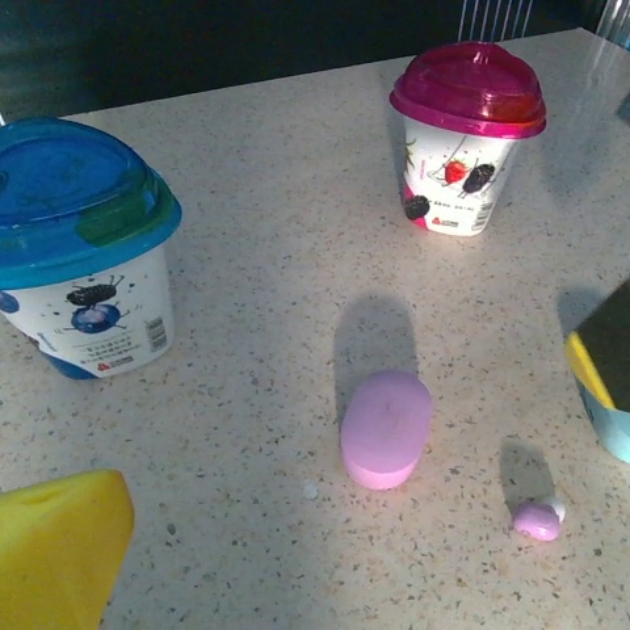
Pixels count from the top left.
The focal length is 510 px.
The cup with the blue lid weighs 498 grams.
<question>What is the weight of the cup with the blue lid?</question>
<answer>The cup with the blue lid weighs 498 grams.</answer>
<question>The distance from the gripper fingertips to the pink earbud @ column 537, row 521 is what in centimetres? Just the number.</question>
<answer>16.6</answer>
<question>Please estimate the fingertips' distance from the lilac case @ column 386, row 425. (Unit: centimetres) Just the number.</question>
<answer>15.1</answer>
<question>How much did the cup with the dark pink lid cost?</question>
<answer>The photo doesn't show a price, so I can't tell what it cost.</answer>
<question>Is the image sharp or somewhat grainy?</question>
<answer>Somewhat grainy</answer>
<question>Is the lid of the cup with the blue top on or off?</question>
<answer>On</answer>
